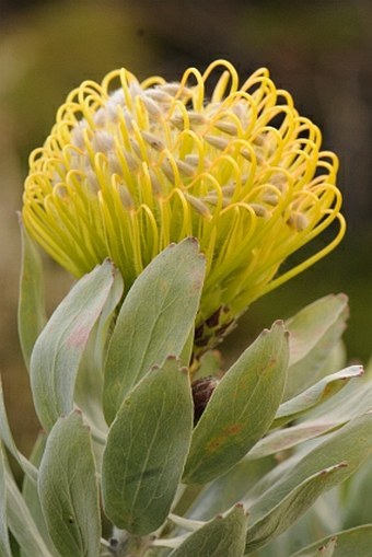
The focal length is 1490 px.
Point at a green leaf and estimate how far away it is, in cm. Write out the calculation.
Pixel: (154, 320)
Endpoints: (106, 418), (194, 241)
Span in the image = sqrt((194 - 106)^2 + (418 - 241)^2) = 198 px
Physical span ≈ 6.0 cm
Distance from the camera = focal length * physical span / span in the image = 1490 * 6.0 / 198 = 45.2 cm
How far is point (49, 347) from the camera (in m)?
0.460
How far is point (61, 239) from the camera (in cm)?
50.1
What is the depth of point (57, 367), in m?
0.457
